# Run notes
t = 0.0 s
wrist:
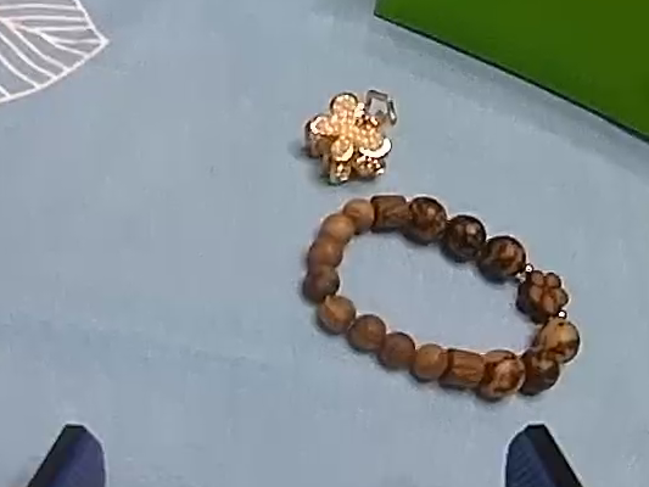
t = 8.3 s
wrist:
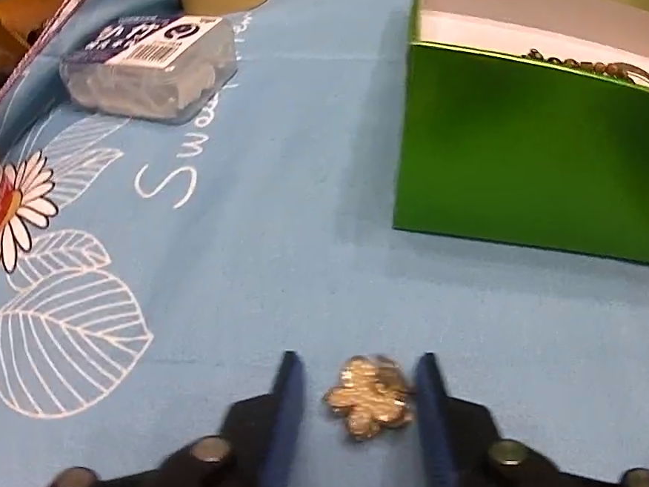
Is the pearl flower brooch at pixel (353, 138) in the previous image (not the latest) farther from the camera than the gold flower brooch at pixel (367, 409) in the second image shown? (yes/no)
Yes.
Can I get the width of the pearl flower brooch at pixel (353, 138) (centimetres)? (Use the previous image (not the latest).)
2.3
